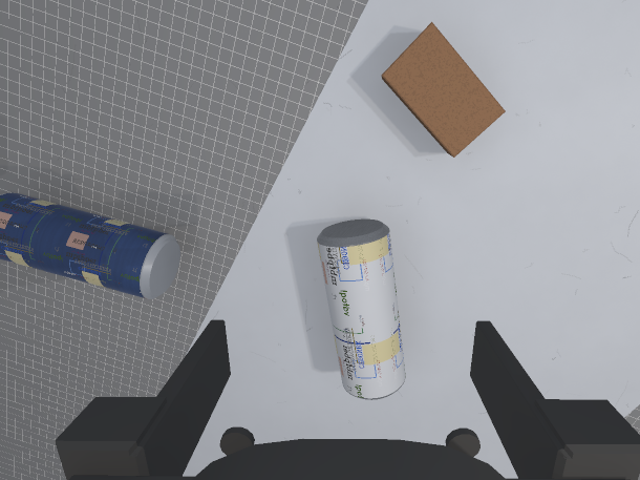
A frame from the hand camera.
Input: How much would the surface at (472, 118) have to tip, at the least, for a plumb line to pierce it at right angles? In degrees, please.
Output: About 0 degrees.
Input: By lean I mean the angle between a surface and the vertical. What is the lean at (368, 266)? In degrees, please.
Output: About 66 degrees.
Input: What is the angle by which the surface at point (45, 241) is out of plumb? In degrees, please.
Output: About 68 degrees.
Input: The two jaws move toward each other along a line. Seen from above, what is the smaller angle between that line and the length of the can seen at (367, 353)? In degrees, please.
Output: About 82 degrees.
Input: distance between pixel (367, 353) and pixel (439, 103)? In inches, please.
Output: About 7 in.
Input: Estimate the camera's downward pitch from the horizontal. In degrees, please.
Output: About 69 degrees.
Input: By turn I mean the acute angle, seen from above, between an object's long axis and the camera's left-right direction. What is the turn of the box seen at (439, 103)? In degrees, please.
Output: About 44 degrees.
